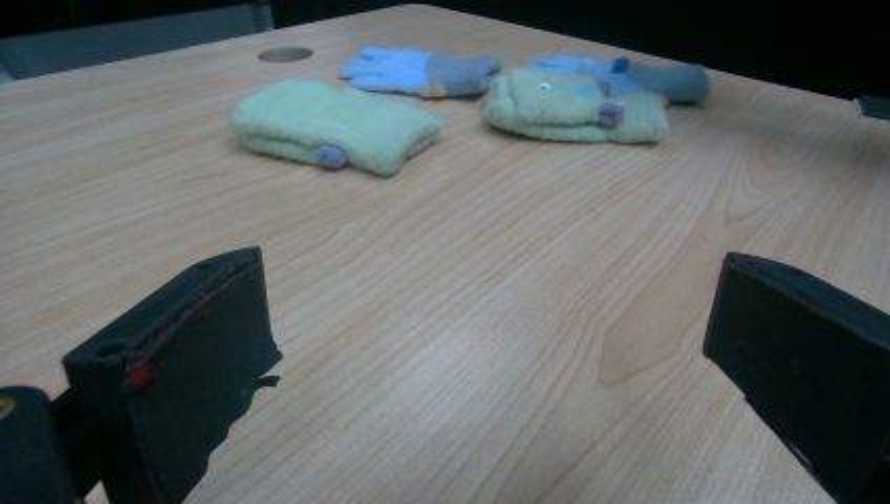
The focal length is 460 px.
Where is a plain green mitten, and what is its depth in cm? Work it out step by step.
Position in the image: (307, 120)
Edges: (238, 105), (424, 147)
Size in the image = √((424 − 238)² + (147 − 105)²) = 191 px
Physical size ≈ 11.0 cm
Distance from the camera = focal length × physical size ÷ size in the image = 460 × 11.0 ÷ 191 = 26.5 cm
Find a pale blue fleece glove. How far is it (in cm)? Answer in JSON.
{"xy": [674, 80], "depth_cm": 33.6}
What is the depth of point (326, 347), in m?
0.158
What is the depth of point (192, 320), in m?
0.067
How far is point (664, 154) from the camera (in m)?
0.278
